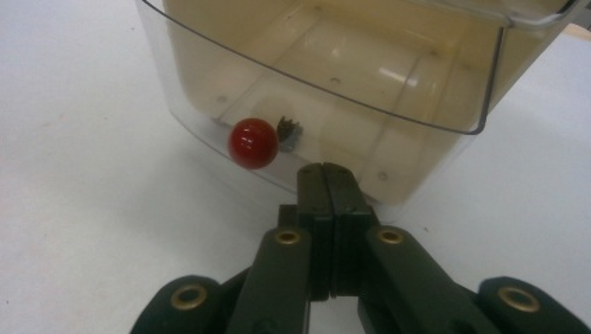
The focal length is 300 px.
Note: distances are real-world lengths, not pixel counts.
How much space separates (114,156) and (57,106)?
0.053 metres

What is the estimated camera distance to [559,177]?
188mm

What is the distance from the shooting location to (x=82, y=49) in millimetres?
202

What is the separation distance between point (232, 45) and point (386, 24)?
0.413 ft

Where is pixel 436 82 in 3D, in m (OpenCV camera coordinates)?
(0.093, -0.056, 0.199)

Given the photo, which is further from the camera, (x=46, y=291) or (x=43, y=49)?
(x=43, y=49)

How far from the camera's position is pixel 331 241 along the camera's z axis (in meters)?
0.075

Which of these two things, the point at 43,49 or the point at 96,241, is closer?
the point at 96,241

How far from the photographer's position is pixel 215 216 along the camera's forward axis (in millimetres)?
146

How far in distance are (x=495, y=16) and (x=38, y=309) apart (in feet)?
0.573

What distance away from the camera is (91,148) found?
0.159m

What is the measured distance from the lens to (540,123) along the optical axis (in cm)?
21.6

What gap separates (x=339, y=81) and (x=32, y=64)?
0.192 metres

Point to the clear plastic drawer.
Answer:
(328, 91)

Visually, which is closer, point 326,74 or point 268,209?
point 268,209

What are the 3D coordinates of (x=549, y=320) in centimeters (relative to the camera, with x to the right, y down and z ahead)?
(4.2, 2.5, 4.9)

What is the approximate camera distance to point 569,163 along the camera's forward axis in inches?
7.73

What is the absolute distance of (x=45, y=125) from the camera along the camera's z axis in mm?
163
